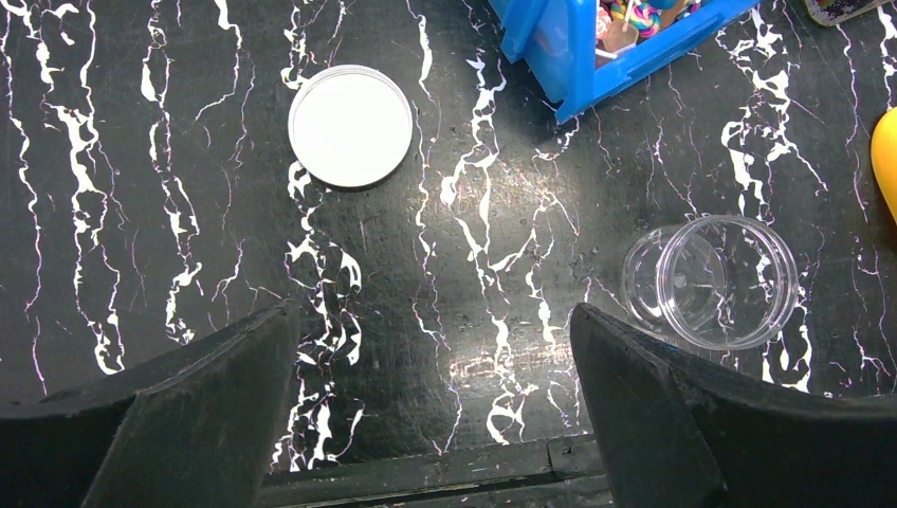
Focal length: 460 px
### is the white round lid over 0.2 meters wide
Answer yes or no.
No

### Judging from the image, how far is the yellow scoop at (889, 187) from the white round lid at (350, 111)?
0.399 meters

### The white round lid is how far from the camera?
0.322 meters

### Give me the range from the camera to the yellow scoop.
0.335 meters

